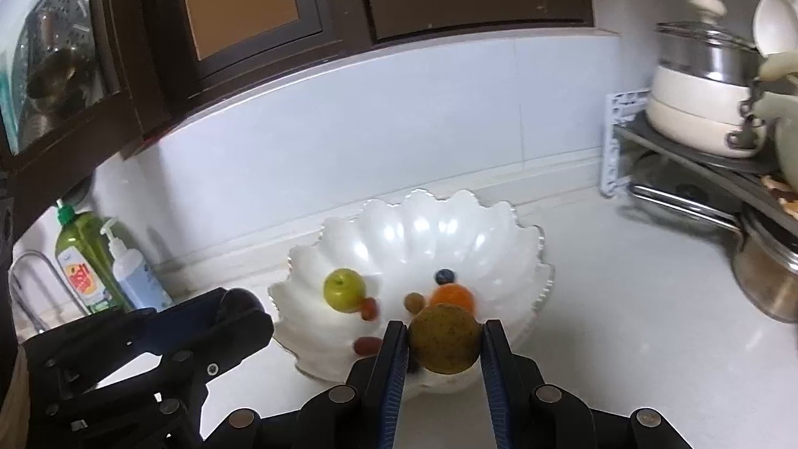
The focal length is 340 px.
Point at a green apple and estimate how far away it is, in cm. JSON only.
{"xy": [345, 286], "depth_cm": 34.2}
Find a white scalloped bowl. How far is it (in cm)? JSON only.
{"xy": [397, 246], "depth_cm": 42.7}
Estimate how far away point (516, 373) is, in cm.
8.8
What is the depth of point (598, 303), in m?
0.329
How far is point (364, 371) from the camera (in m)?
0.092
